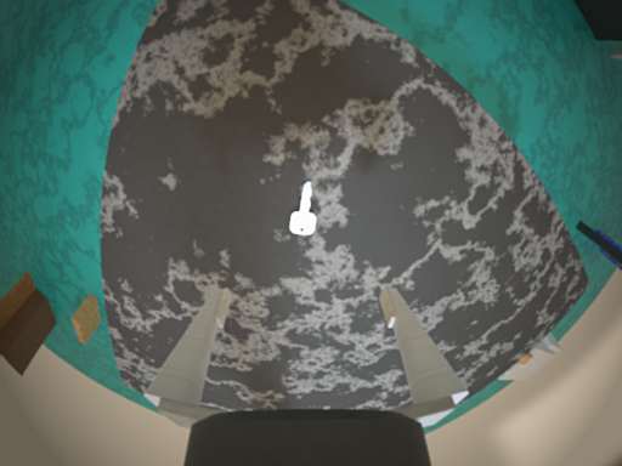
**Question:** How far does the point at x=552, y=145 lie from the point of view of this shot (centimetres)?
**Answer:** I'd estimate 92.0 cm.

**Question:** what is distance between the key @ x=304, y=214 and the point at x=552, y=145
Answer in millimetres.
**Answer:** That's roughly 1698 mm.

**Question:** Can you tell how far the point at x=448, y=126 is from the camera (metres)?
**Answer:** 0.168 m.

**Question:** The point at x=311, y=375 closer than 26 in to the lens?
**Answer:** Yep.

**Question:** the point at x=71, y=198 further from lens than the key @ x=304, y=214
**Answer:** Yep.

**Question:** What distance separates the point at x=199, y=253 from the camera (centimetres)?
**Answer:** Around 22.1 cm.

